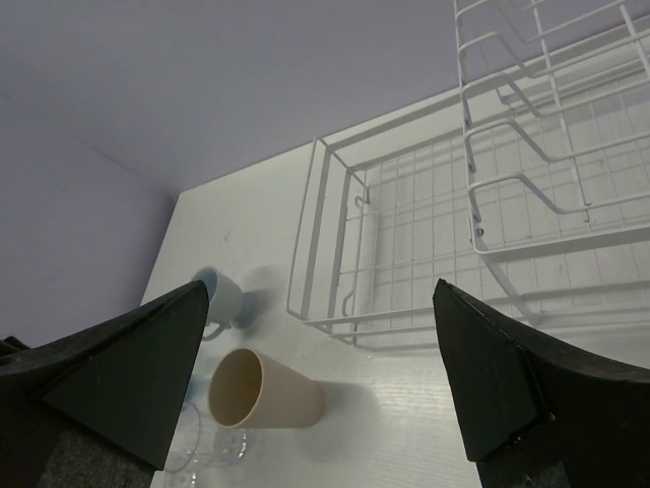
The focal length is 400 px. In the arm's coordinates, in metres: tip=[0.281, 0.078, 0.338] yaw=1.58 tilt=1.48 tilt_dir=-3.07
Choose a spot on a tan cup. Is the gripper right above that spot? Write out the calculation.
Tan cup: pixel (274, 404)
Going straight down, the gripper lands at: (532, 419)
Offset right in the image ≈ -0.235 m
Offset up in the image ≈ 0.023 m
Image right, in the arm's axes = (cos(yaw), sin(yaw)) = (cos(1.58), sin(1.58)) = (-0.009, 1.000)
Image up, in the arm's axes = (-sin(yaw), cos(yaw)) = (-1.000, -0.009)
Move = offset right × image right + offset up × image up = -0.235 × (-0.009, 1.000) + 0.023 × (-1.000, -0.009) = (-0.021, -0.235) m
New position = tip + move = (0.281, 0.078) + (-0.021, -0.235) = (0.260, -0.157) m
Distance to move = √((-0.021)² + (-0.235)²) = 0.236 m
Lined up (within 0.02 m)? 0.236 ≥ 0.02, so no
